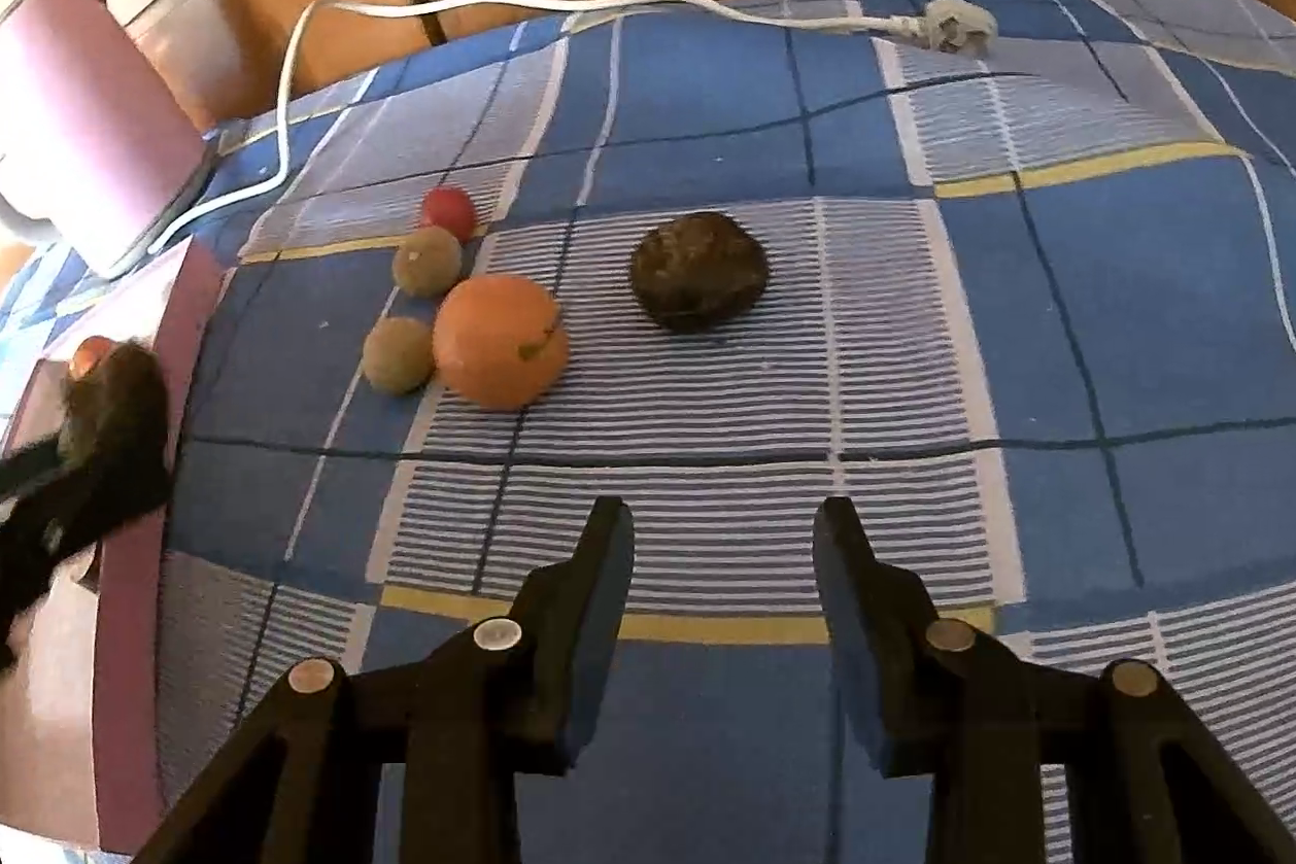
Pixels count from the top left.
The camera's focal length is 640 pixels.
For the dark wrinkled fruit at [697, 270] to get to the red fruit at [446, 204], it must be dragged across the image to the left.
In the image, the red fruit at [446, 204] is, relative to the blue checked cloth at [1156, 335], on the left.
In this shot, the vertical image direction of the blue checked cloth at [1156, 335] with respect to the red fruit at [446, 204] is down.
